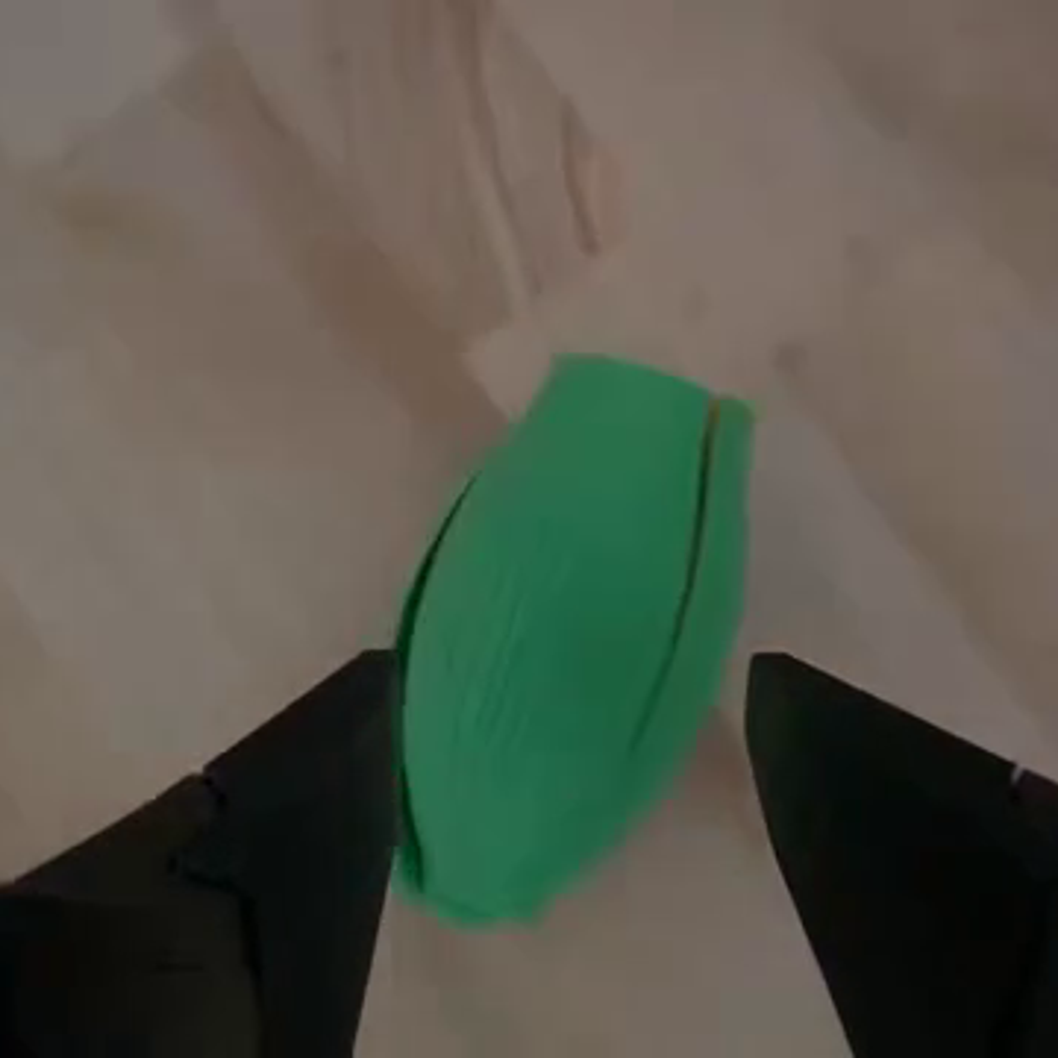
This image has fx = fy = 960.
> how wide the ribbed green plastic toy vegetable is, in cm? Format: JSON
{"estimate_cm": 4.8}
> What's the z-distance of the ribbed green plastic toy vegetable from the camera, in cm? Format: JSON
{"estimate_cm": 13.9}
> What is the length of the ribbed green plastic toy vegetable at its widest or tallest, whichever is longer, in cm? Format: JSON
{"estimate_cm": 8.8}
